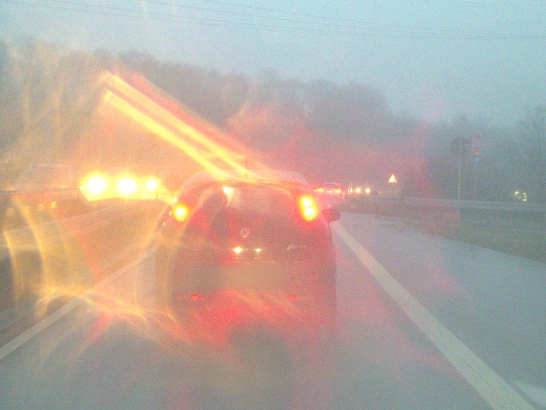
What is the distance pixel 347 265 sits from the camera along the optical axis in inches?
506

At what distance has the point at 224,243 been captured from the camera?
12858mm

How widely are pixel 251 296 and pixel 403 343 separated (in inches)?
51.6

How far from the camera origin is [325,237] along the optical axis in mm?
12985

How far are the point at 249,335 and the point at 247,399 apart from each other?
0.52 metres

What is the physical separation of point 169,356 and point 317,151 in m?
2.07

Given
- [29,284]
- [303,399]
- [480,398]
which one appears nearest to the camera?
[480,398]

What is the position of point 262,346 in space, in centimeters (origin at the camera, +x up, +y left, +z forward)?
(-116, 8, 1289)

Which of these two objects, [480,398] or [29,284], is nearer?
[480,398]

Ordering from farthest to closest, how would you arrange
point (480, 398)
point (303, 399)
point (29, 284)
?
point (29, 284) > point (303, 399) > point (480, 398)

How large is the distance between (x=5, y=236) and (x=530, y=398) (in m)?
10.5

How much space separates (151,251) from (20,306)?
319 centimetres

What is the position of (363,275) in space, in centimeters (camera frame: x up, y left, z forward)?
(-58, -75, 1295)

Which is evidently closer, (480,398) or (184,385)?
(480,398)

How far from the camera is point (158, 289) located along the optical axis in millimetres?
12902

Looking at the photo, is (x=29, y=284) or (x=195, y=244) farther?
(x=29, y=284)

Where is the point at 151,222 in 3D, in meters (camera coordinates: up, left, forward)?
(-0.15, 1.01, 13.02)

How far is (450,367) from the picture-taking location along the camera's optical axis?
12.0m

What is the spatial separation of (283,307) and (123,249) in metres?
1.40

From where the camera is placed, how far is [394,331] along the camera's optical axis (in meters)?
12.8

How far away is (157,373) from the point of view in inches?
502

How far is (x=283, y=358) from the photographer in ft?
42.3

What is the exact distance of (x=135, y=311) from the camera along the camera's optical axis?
1282 centimetres
